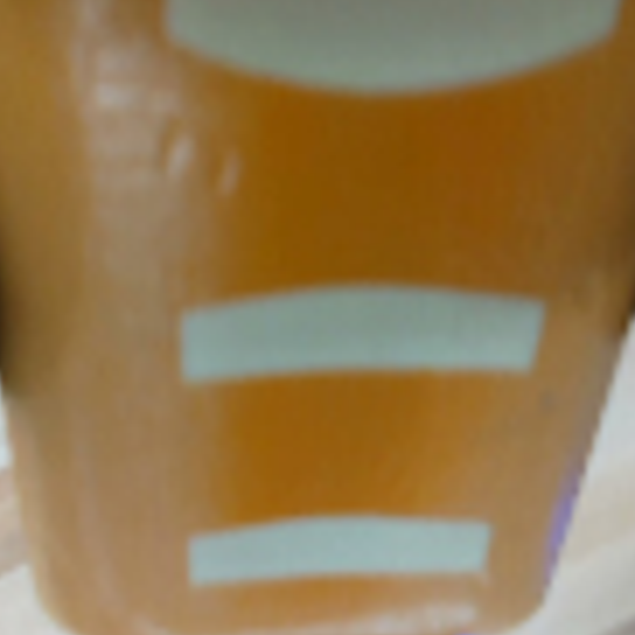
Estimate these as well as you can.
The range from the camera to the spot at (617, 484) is 32.3 cm.
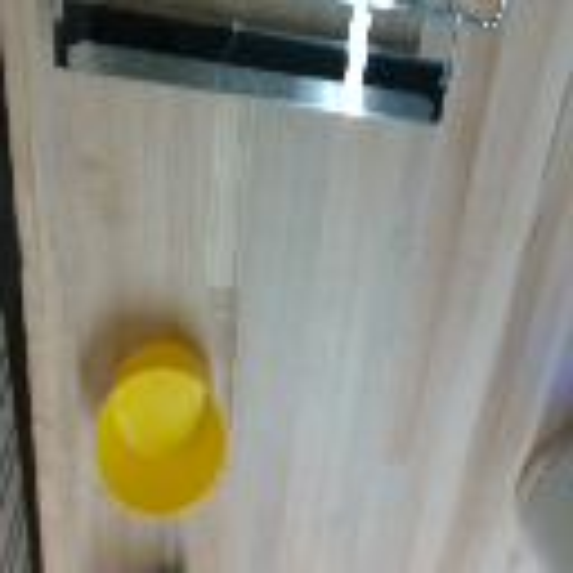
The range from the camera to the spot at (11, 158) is 43.7 cm.
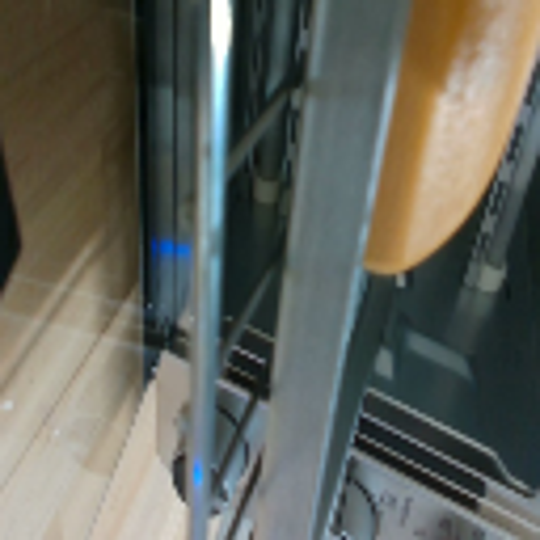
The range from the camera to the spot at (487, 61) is 8.4 cm.
